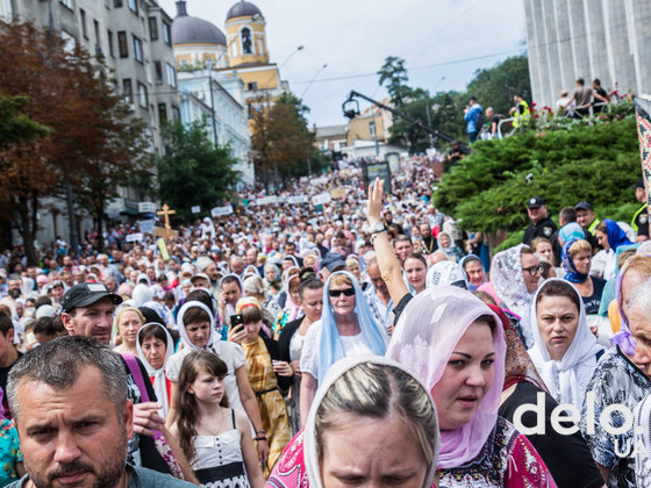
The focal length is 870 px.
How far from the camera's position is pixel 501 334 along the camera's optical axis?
3268 mm

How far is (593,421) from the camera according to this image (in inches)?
163

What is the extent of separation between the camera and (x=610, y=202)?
58.7 feet

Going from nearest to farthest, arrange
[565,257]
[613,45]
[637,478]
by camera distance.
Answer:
1. [637,478]
2. [565,257]
3. [613,45]

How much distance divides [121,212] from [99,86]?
52.3 feet

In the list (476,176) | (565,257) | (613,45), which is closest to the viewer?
(565,257)

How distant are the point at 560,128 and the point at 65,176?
23165 millimetres

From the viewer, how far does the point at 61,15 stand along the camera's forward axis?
158 ft

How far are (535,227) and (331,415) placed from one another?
10555mm

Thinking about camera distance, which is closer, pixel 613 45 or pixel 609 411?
pixel 609 411

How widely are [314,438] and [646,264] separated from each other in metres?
2.71

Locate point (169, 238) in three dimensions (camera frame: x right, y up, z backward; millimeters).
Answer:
(-5378, 180, -30063)

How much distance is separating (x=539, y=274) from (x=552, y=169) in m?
12.7

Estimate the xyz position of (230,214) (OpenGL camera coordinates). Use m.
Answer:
(-6.00, 1.88, -55.34)

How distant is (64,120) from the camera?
36.7 metres

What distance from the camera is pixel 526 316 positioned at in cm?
720

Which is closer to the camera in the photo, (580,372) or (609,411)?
(609,411)

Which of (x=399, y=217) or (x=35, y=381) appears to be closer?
(x=35, y=381)

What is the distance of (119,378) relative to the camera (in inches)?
123

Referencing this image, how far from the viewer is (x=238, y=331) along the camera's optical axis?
27.0 feet

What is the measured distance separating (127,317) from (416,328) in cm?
496

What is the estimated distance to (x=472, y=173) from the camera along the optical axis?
68.0 ft

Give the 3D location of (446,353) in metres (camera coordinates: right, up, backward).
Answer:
(0.43, -0.39, -3.08)
